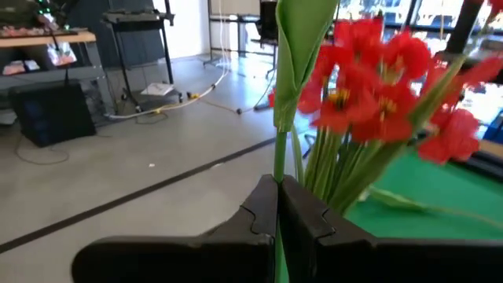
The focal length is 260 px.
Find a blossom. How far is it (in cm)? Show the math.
Pixel: (453, 144)
Endpoints: (438, 129), (469, 155)
Size in the image = sqrt((469 - 438)^2 + (155 - 129)^2) = 40 px
Actual size ≈ 2.2 cm
Depth = focal length * actual size / size in the image = 260 * 2.2 / 40 = 14.3 cm
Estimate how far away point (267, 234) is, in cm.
6.2
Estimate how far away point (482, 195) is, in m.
0.420
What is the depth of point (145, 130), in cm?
266.0
